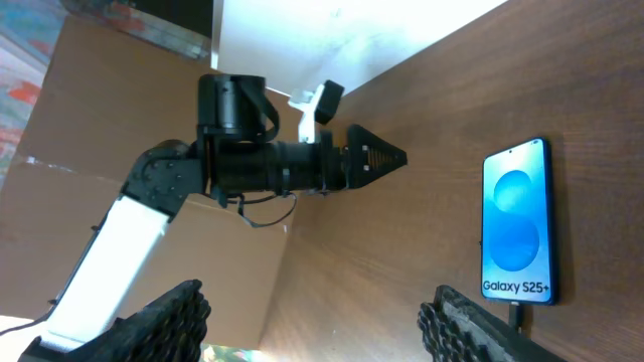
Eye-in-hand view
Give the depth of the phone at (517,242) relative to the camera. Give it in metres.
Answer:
Seen from the camera, the phone at (517,242) lies at a depth of 0.310 metres.
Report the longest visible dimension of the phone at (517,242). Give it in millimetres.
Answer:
The longest measurement of the phone at (517,242) is around 156 millimetres.
